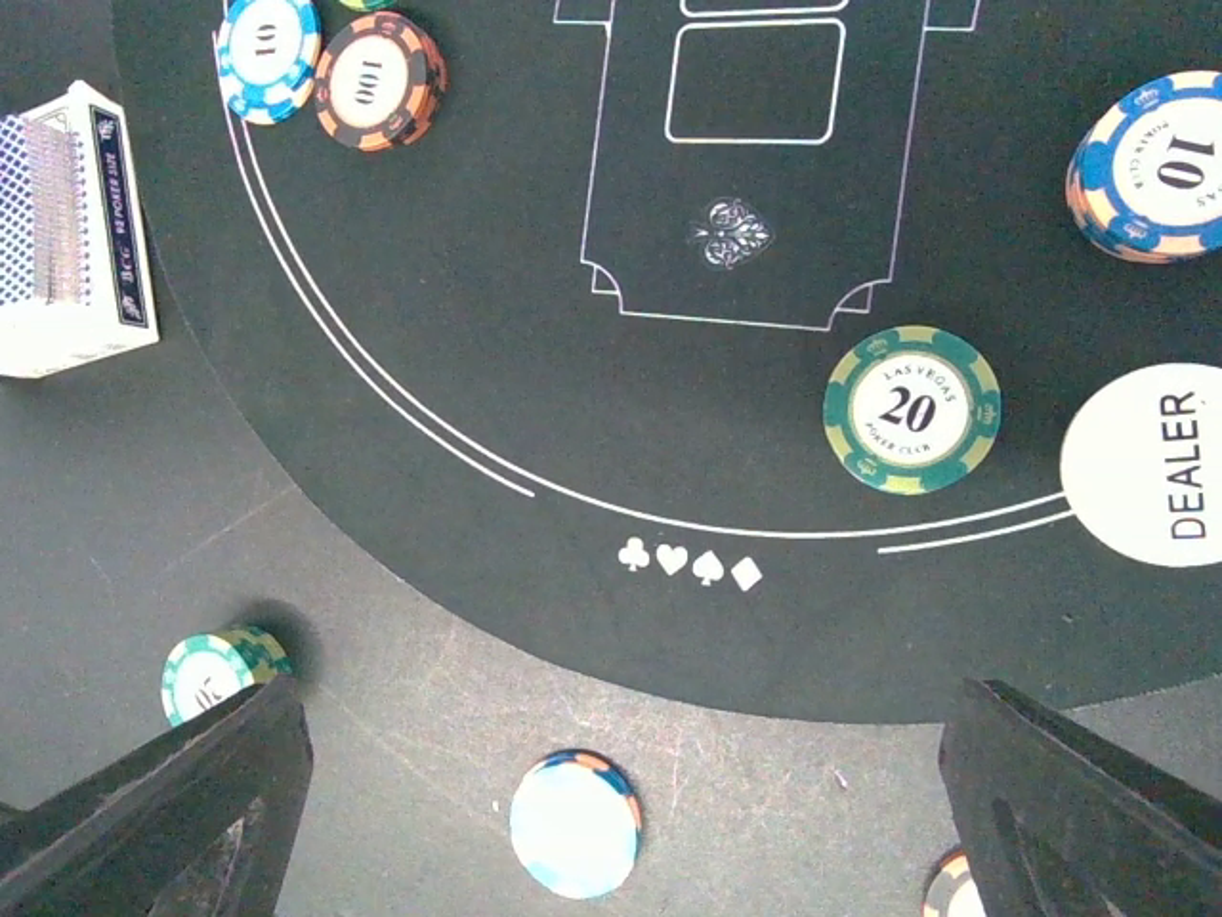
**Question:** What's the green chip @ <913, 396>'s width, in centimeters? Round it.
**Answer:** 4

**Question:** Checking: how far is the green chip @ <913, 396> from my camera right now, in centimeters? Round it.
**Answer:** 18

